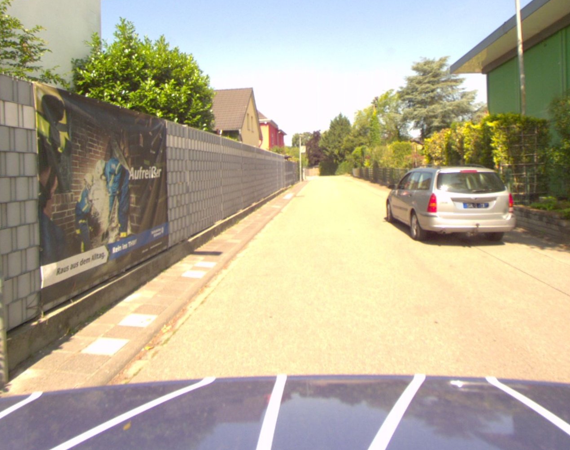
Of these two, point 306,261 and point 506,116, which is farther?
point 506,116

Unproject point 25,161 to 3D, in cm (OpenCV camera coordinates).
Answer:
(-221, -55, 341)

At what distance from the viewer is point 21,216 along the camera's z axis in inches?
134

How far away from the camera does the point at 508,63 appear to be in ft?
51.2

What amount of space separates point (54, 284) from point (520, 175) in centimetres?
1062

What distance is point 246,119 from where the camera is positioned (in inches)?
1118

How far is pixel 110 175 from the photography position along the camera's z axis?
4780mm

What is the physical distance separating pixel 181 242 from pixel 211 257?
89cm

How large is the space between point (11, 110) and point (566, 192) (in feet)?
35.9

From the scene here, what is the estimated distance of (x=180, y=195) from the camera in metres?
7.17

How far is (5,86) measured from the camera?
25.2 feet

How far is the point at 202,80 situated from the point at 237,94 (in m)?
17.2

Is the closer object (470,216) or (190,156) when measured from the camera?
(470,216)

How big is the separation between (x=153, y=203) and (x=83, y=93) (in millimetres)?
6476

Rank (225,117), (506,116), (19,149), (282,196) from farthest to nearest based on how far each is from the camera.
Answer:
(225,117), (282,196), (506,116), (19,149)

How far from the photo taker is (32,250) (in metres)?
3.54

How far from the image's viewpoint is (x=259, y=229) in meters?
11.4

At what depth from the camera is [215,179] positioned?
365 inches

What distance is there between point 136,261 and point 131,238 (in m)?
0.36

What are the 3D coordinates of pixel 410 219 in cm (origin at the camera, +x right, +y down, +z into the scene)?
(259, -15, 857)

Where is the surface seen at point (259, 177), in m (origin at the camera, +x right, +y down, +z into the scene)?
(-1.00, -1.89, 15.78)

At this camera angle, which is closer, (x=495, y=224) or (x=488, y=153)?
(x=495, y=224)

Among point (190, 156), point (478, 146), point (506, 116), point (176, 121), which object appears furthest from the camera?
point (506, 116)
